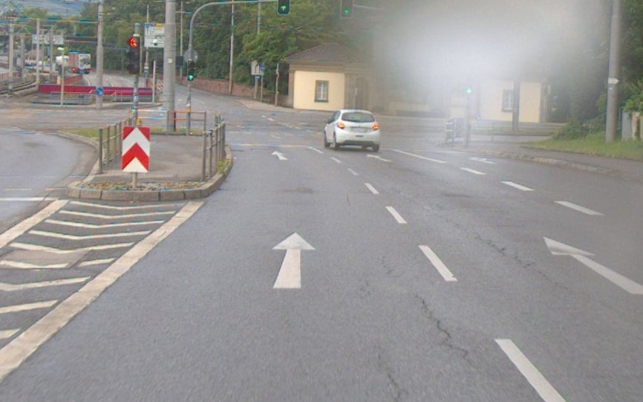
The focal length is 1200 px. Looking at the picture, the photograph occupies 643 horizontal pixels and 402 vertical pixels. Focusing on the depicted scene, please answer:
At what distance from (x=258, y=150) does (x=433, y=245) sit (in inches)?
1112

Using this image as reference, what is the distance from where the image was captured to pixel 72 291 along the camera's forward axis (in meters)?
10.6

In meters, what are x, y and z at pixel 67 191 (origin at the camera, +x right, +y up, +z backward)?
(-4.73, 0.17, -22.43)

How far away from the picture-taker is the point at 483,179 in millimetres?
28628

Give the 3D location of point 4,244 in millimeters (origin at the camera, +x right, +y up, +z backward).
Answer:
(-3720, -481, -14220)

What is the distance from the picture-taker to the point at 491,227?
1711 cm

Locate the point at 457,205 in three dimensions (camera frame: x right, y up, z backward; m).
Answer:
(2.36, -0.07, -20.92)

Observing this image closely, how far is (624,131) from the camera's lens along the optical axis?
1864 inches

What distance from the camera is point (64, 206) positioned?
20270 mm

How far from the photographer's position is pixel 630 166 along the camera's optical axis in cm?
3276

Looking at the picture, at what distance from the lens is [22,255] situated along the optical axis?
13.1m

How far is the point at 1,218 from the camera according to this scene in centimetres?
1782

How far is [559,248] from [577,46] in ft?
142

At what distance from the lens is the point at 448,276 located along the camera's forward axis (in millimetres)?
11660

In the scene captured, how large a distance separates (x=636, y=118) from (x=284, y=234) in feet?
106

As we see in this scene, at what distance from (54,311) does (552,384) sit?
4.16 metres
